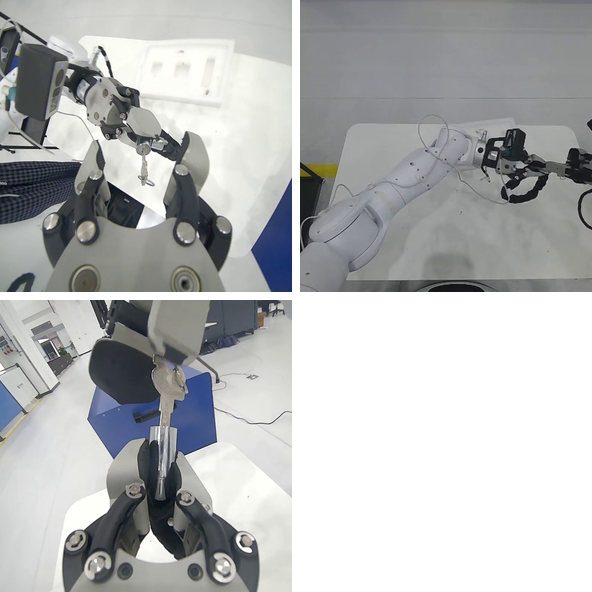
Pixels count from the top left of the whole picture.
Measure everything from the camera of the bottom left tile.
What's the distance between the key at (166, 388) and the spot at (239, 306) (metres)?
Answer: About 5.293 metres.
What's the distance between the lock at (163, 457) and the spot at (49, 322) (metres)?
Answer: About 7.618 metres.
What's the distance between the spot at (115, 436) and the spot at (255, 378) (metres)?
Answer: About 2.457 metres.
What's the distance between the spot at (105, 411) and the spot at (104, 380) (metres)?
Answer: About 0.392 metres.
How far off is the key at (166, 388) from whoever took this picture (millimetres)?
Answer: About 114 millimetres.
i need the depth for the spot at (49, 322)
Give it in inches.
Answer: About 223.2 inches.
